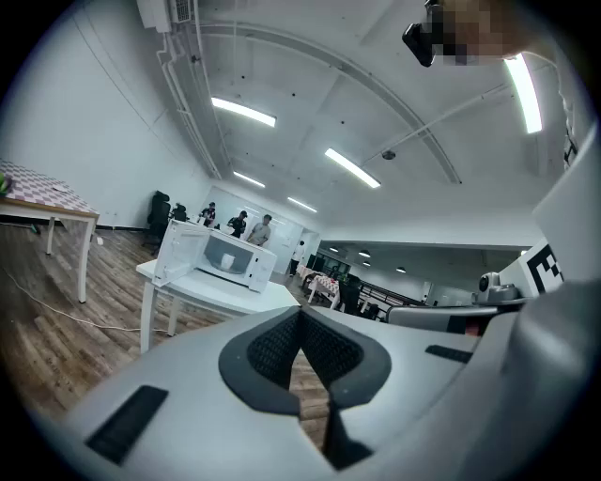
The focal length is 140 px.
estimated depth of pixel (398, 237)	293 cm.
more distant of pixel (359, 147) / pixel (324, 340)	Pixel (359, 147).
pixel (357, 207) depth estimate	470 cm.
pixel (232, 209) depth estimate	548 cm.
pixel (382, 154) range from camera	177 cm.
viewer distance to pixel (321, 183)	494 cm.
